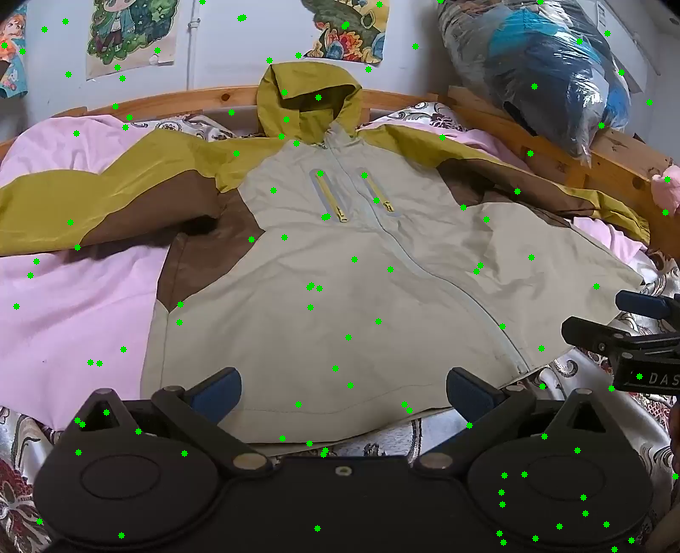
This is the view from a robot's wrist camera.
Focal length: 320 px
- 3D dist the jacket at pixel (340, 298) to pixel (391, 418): 0.14 m.
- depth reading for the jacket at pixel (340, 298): 0.32 m.
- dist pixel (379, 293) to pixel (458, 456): 0.27 m.
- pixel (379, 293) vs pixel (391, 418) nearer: Pixel (391, 418).
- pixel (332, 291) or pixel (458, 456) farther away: Pixel (332, 291).
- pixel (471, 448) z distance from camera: 0.06 m.
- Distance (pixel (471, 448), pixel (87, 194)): 0.49 m.
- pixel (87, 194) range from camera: 0.32 m.
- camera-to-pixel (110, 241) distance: 0.31 m.
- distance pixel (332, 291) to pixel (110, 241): 0.28 m.
